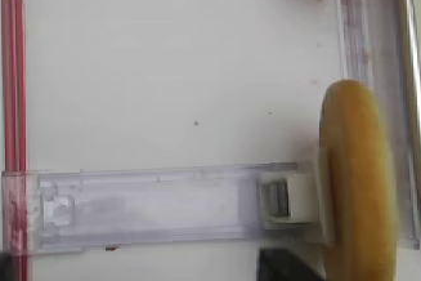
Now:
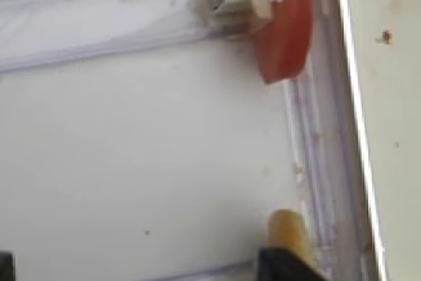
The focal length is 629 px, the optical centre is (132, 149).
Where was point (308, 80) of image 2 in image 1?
[361, 5]
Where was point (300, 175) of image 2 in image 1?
hidden
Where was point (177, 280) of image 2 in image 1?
[220, 172]
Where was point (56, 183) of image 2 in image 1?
[115, 66]
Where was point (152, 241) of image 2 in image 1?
[200, 132]
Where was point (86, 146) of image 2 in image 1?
[148, 35]
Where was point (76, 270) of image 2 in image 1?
[125, 150]
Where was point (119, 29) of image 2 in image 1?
out of view
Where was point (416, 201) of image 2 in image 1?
out of view
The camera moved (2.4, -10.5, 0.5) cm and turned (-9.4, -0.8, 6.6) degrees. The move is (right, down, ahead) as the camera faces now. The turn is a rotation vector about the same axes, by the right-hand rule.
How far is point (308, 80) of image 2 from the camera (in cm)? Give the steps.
Same point in image 1: (361, 5)
Lens distortion: small
Without the rotation = (361, 5) rotated by (9.4, 0.8, -6.6) degrees = (359, -138)
Parallax in y = -138 − 80 = -218 px
Pixels from centre = -138 − 149 = -287 px
Depth = (focal length × move down − pixels from centre × move ahead) ÷ parallax = (629 × (-10.5) − (-287) × 0.5) ÷ (-218) = (-6604.5 − (-143.5)) ÷ (-218) = -6461 ÷ (-218) = 29.6 cm
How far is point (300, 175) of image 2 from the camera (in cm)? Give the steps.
Same point in image 1: hidden, so can't triangulate
Depth by eye ≈ 29.7 cm
